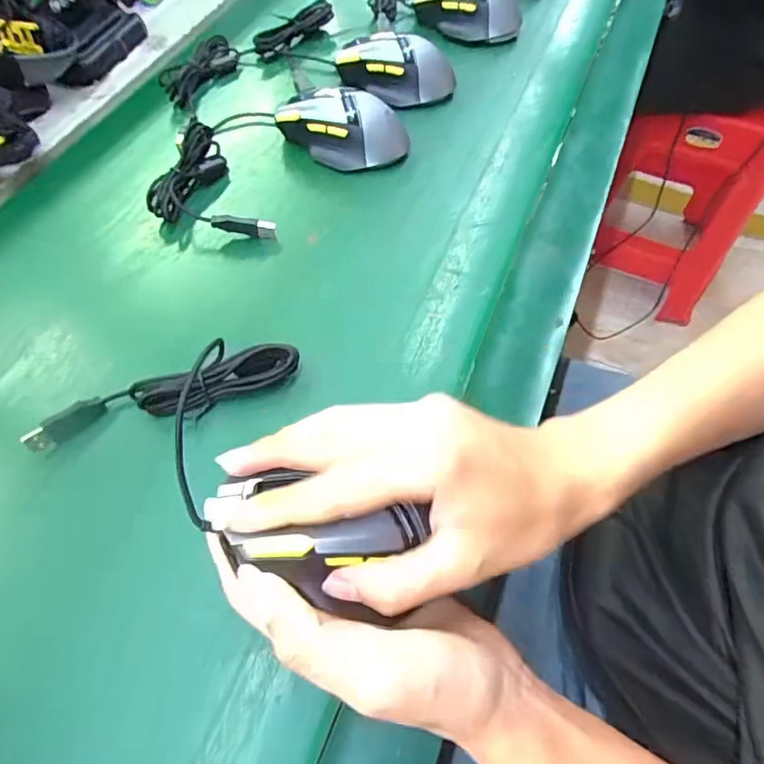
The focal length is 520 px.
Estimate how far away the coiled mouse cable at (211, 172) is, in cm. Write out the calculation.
Endpoints: (163, 223), (275, 223)
Physical span ~ 8.9 cm
Span in pixels = 275 - 163 = 112 px
Distance = focal length * physical span / span in pixels = 520 * 8.9 / 112 = 41.3 cm
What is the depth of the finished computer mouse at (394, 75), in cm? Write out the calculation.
Endpoints: (335, 69), (453, 69)
Physical span ~ 11.3 cm
Span in pixels = 453 - 335 = 118 px
Distance = focal length * physical span / span in pixels = 520 * 11.3 / 118 = 49.8 cm
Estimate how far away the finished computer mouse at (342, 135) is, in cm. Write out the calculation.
Endpoints: (279, 129), (406, 129)
Physical span ~ 11.1 cm
Span in pixels = 406 - 279 = 127 px
Distance = focal length * physical span / span in pixels = 520 * 11.1 / 127 = 45.4 cm
